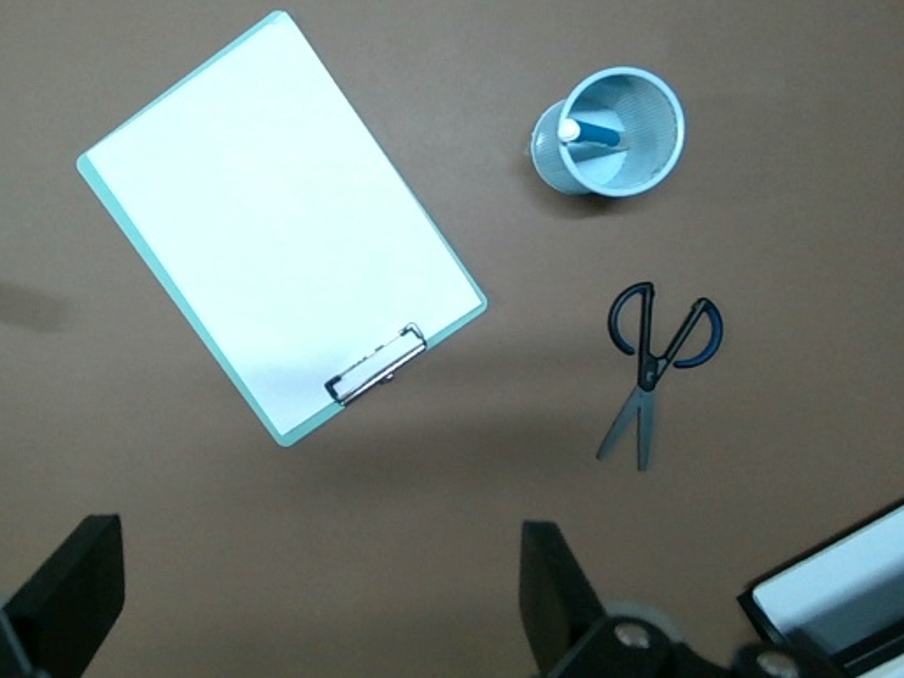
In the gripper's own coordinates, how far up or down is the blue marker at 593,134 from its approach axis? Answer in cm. Up: 13.5 cm.
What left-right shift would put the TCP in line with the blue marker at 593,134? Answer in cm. Right: 17.7 cm.
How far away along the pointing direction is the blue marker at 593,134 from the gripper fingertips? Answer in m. Roughly 0.352 m.
